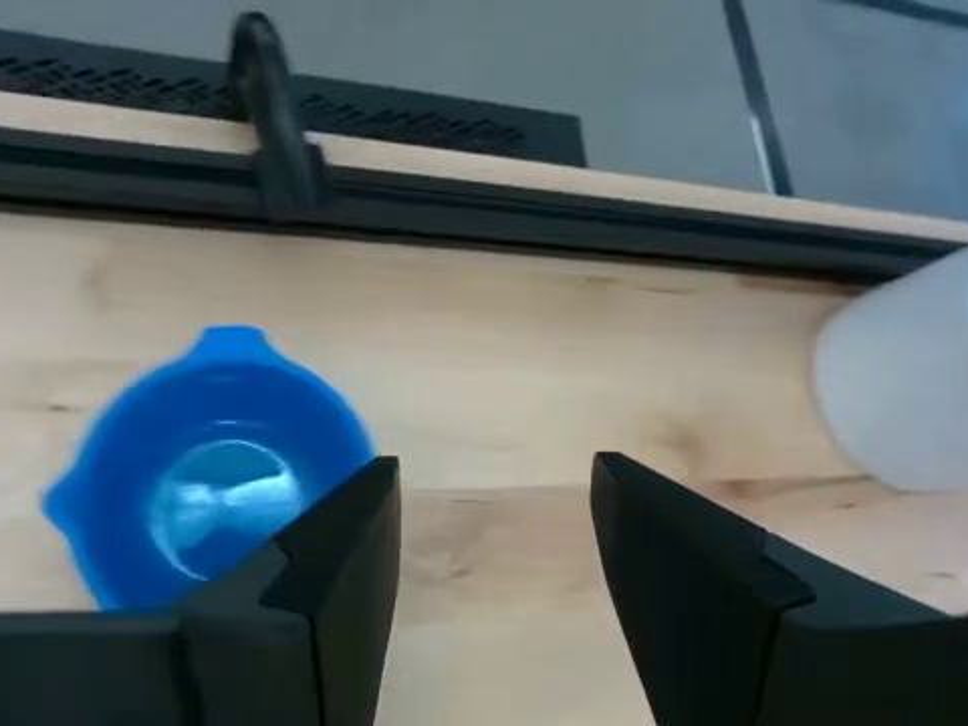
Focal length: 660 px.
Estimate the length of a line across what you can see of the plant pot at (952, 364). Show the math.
Real size ≈ 9.7 cm
Edge pixels: (943, 259), (943, 489)
Size in the image = 489 - 259 = 230 px
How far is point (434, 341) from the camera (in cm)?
24.5
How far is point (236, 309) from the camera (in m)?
0.226
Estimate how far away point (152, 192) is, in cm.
21.6
